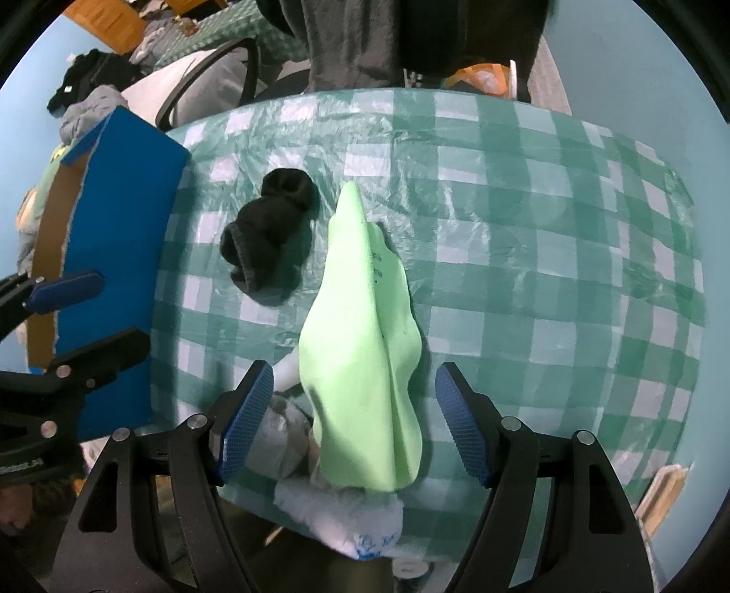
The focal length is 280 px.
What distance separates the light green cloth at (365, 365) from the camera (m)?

0.128 m.

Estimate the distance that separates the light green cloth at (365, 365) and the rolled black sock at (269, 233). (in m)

Best guess: 0.107 m.

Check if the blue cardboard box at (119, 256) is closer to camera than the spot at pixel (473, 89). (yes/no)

Yes.

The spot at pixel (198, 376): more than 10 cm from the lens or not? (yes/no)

Yes.

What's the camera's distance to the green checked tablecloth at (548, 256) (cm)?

It's 15.8 cm away.

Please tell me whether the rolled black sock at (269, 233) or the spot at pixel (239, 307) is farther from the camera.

That's the spot at pixel (239, 307).

